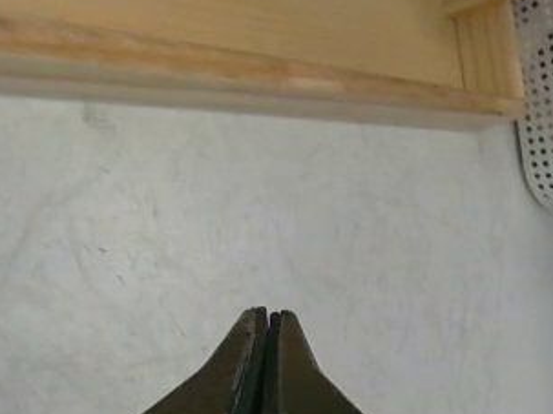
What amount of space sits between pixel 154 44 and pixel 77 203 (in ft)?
0.276

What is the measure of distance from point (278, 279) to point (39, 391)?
6.36 inches

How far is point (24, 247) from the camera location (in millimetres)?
326

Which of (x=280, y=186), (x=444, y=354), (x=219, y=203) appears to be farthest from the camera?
(x=444, y=354)

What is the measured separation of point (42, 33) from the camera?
29.1 cm

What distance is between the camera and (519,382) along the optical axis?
0.622m

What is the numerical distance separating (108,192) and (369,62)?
243 mm

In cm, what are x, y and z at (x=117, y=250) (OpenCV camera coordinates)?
(-7.9, 2.2, 35.9)

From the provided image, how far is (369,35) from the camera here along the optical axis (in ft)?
1.735

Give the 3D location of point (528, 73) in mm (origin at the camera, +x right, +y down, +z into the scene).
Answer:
(232, -122, 657)

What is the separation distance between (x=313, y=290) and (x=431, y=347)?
136 millimetres

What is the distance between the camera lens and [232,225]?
1.361ft

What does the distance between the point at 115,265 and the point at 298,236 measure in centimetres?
13.3

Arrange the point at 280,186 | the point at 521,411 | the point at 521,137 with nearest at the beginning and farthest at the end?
the point at 280,186, the point at 521,411, the point at 521,137

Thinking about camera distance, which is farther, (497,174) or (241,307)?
(497,174)

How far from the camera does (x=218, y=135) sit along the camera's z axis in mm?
417

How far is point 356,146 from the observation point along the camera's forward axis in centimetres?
50.8

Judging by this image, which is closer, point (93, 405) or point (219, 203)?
point (93, 405)

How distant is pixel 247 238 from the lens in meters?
0.421

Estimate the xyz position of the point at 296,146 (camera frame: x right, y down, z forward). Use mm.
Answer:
(13, -38, 463)

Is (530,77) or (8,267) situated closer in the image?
(8,267)

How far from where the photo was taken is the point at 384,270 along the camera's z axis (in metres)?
0.508

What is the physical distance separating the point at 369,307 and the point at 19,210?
254mm
